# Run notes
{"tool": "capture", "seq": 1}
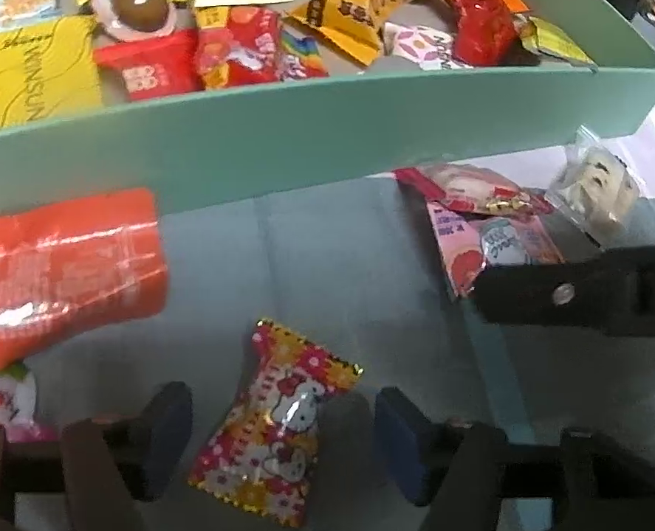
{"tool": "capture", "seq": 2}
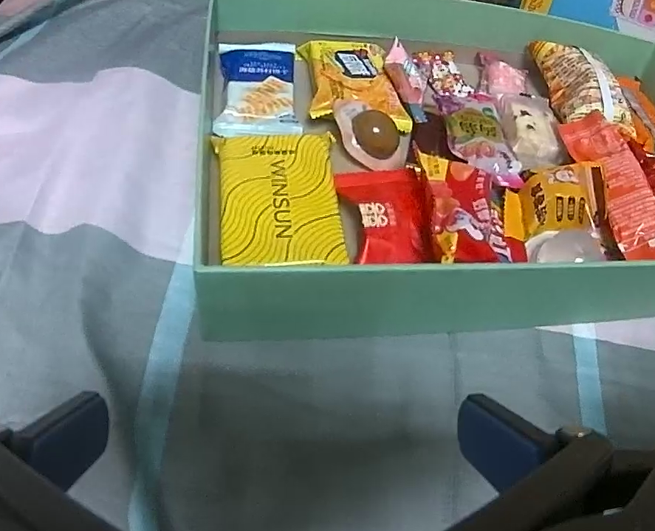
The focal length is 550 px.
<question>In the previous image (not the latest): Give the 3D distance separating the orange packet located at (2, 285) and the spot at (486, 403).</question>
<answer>Estimated: 172 millimetres.</answer>
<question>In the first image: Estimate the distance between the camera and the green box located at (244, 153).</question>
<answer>Around 191 millimetres.</answer>
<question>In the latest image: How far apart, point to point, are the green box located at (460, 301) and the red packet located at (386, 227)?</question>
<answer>55 millimetres or so.</answer>
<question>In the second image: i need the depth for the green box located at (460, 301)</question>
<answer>Roughly 237 millimetres.</answer>
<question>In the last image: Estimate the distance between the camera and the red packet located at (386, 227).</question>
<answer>About 268 millimetres from the camera.</answer>
